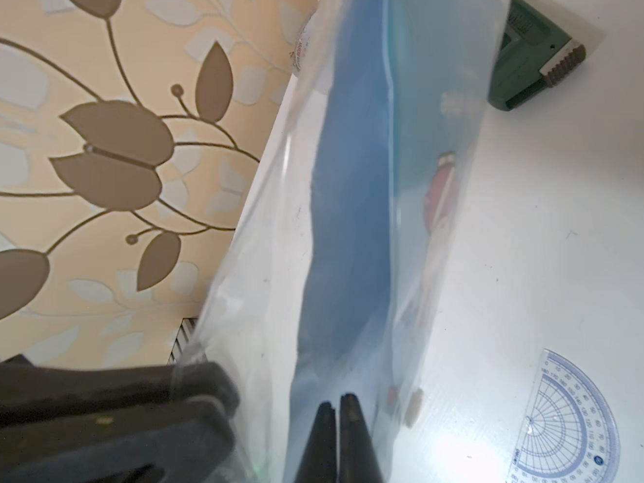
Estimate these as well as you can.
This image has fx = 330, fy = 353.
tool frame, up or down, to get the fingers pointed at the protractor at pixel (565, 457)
Down.
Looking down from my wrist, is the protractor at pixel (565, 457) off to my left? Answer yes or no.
No.
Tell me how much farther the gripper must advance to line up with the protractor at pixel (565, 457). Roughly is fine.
6cm.
